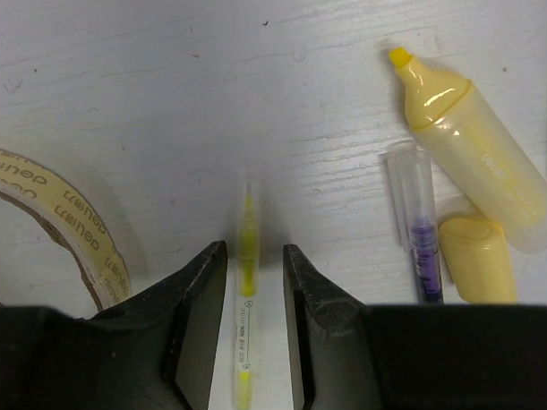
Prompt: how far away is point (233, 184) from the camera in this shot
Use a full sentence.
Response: From where the picture was taken, point (233, 184) is about 5.4 in away.

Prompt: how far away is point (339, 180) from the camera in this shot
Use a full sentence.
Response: From where the picture was taken, point (339, 180) is about 5.5 in away.

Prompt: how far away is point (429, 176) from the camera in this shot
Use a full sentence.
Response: From where the picture was taken, point (429, 176) is about 5.4 in away.

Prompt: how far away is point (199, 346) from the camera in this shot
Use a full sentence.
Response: From where the picture was taken, point (199, 346) is about 3.5 in away.

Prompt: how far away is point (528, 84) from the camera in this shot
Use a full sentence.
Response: From where the picture was taken, point (528, 84) is about 4.9 in away.

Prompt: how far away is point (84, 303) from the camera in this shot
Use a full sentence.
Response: From where the picture was taken, point (84, 303) is about 6.4 in away.

